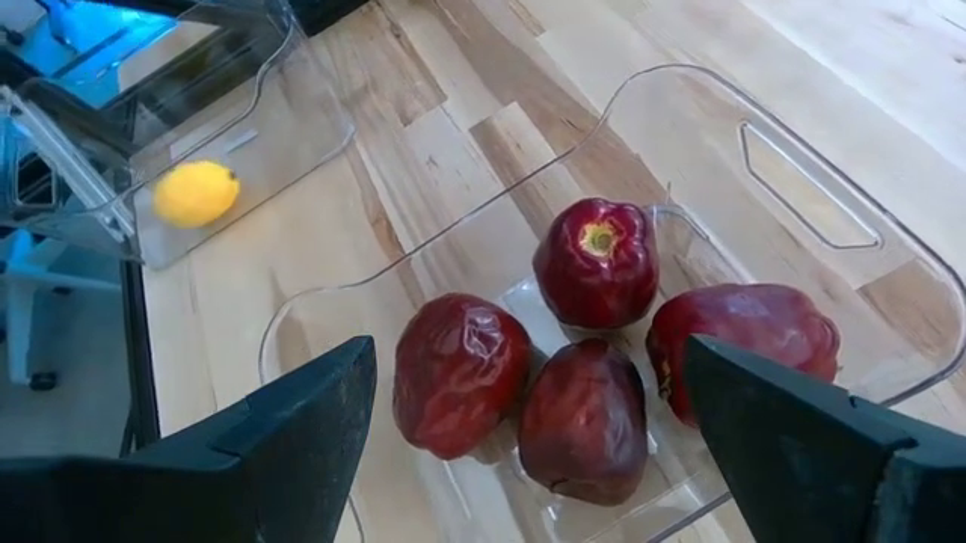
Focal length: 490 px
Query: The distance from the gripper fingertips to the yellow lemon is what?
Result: 397 millimetres
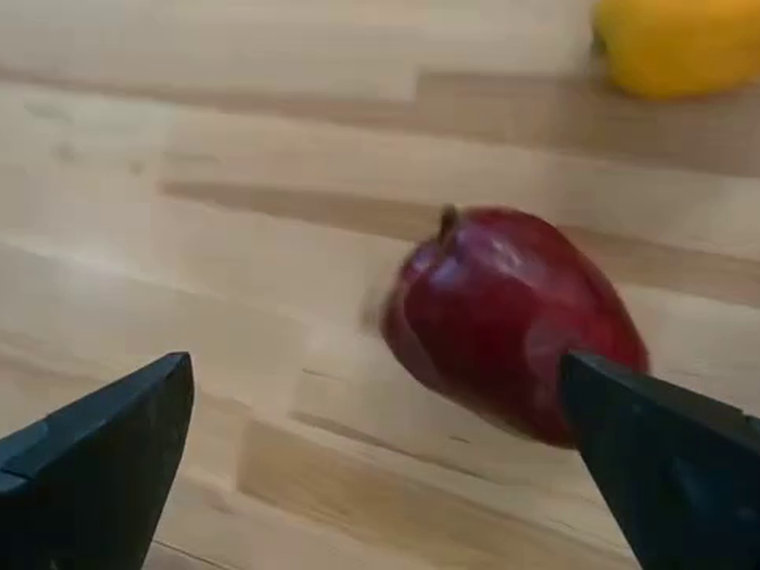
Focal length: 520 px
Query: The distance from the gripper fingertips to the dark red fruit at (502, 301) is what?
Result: 54 millimetres
